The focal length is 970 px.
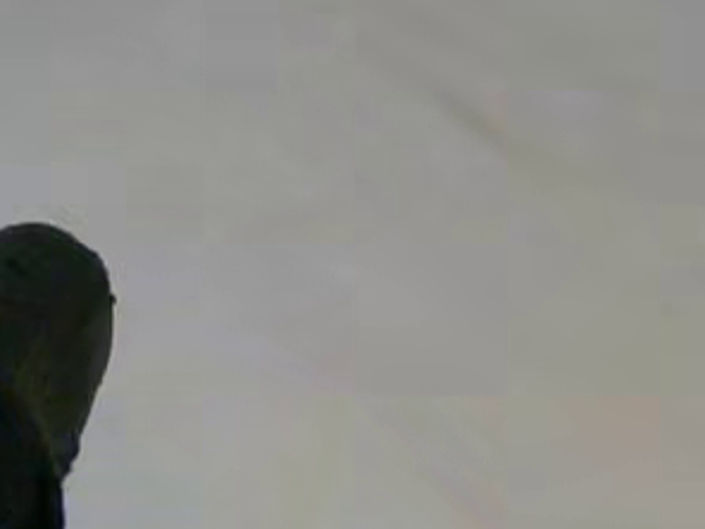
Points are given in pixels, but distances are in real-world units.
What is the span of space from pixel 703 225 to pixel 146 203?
298 mm

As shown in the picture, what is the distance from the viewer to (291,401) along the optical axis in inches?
14.86

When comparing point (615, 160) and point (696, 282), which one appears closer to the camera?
point (696, 282)

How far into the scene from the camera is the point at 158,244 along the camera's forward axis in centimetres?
44.1

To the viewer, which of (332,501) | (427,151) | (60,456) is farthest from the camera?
(427,151)

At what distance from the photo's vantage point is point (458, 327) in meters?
0.430

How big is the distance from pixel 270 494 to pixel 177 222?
16.1 cm

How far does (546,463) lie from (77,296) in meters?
0.308

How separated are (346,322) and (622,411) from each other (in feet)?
0.394

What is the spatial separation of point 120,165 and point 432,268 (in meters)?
0.165

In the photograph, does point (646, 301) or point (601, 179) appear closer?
point (646, 301)

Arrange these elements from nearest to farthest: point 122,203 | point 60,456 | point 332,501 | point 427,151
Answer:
1. point 60,456
2. point 332,501
3. point 122,203
4. point 427,151

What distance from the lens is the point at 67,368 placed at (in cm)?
8.6

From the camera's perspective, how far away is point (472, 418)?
387 millimetres

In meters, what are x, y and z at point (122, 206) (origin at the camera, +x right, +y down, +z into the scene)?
(-0.109, -0.028, 0.459)

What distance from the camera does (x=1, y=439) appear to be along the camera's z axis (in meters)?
0.073

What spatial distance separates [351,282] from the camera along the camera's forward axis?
0.444 meters

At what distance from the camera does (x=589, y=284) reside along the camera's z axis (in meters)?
0.471

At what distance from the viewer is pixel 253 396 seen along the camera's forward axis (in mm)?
376

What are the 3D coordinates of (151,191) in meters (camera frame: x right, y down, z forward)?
(-0.098, -0.036, 0.472)

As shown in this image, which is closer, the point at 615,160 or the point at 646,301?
the point at 646,301

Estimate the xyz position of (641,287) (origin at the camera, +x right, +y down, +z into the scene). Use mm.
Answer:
(142, 11, 476)

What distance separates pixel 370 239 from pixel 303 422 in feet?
0.420
